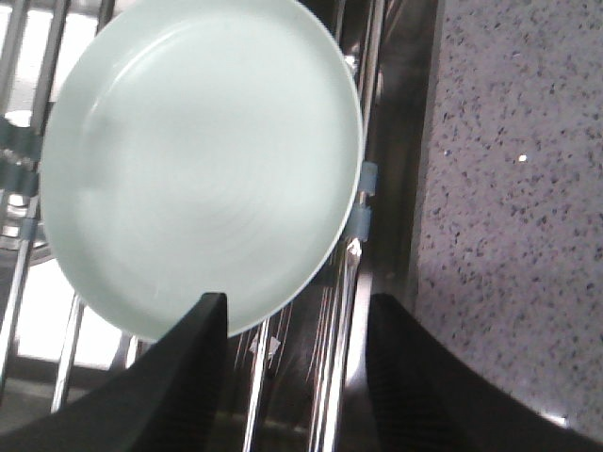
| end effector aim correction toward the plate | 5.3 centimeters to the left, 0.0 centimeters up |
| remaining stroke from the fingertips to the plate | 14.2 centimeters |
